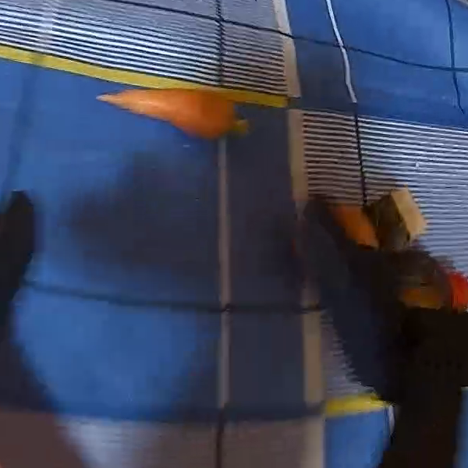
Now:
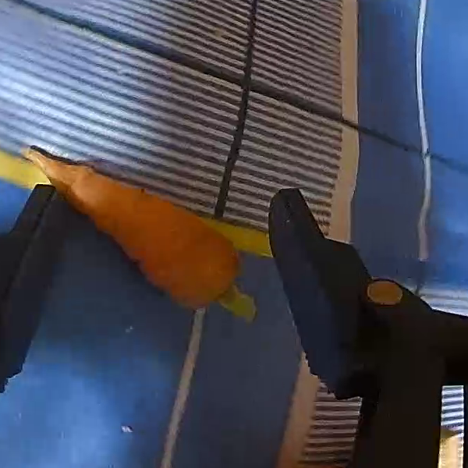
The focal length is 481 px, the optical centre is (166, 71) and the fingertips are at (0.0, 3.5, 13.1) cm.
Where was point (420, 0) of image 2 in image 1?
out of view
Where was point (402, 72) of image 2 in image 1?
[316, 4]
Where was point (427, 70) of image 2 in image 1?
[334, 1]
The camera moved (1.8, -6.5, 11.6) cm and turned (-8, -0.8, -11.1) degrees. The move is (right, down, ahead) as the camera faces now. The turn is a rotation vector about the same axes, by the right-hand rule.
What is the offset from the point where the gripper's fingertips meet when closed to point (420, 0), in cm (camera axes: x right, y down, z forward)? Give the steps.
Same point in image 1: out of view, so can't triangulate
Depth by eye ≈ 19.1 cm
Right of the camera ≈ 11.3 cm
Down from the camera ≈ -3.2 cm
From the fingertips = (right, down, depth) - fingertips = (11.3, -3.2, 19.1) - (0.0, 3.5, 13.1) = (11.3, -6.7, 6.0) cm
Between the fingers? no
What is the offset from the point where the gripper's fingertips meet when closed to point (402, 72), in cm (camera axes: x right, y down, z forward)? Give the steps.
Same point in image 1: (316, 4)
Lens distortion: large, but it mostly cancels out here
Corrected for the turn = (316, 4) rotated by (8, 0.8, 11.1) degrees = (344, -34)
Disparity in y = -34 - 72 = -106 px
Pixels from centre = -34 - 71 = -105 px
Depth = (focal length · move down - pixels from centre · move ahead) / disparity = (481 · (-6.5) - (-105) · 11.6) / (-106) = (-3126.5 - (-1218)) / (-106) = -1908.5 / (-106) = 18.0 cm
Right of the camera ≈ 9.7 cm
Down from the camera ≈ 0.1 cm
From the fingertips = (right, down, depth) - fingertips = (9.7, 0.1, 18.0) - (0.0, 3.5, 13.1) = (9.7, -3.4, 4.9) cm
Between the fingers? no
